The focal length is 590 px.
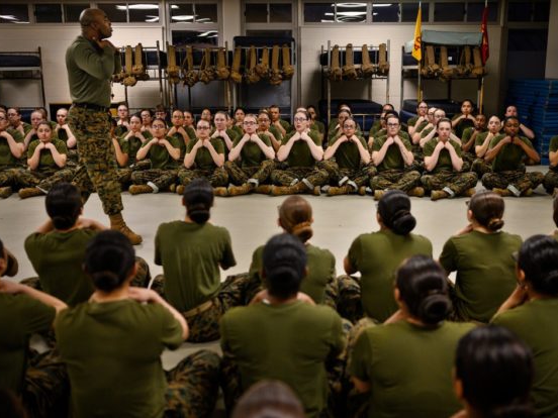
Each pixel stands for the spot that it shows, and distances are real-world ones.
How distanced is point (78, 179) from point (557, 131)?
25.7ft

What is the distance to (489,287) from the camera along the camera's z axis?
2.92 meters

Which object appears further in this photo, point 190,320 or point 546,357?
point 190,320

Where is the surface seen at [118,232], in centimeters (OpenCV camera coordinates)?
(-62, 9, 227)

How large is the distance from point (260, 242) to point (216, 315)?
2.01 m

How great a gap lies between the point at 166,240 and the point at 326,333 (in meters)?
1.33

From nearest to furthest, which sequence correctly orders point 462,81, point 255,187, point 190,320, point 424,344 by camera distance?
point 424,344 < point 190,320 < point 255,187 < point 462,81

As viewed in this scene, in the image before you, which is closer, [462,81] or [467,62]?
[467,62]

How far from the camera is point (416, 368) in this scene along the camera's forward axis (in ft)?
6.47

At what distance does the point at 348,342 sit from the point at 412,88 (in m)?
10.4

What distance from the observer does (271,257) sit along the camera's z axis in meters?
2.19

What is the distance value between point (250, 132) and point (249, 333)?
526 cm

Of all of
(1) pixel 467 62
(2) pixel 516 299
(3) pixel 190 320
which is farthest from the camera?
(1) pixel 467 62

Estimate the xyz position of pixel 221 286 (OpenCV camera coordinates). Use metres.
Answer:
(-0.33, 0.45, 3.47)

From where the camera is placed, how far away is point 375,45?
12.2 metres

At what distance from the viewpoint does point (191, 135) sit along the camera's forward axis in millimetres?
8123

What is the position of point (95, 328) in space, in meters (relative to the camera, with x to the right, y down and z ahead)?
(-0.63, 0.41, 2.02)

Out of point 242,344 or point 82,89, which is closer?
point 242,344

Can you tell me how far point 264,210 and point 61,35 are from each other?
768cm

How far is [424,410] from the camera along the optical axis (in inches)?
79.1

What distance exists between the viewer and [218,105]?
12.7 metres

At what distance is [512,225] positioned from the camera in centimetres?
574

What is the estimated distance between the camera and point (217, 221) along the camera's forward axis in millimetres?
5968
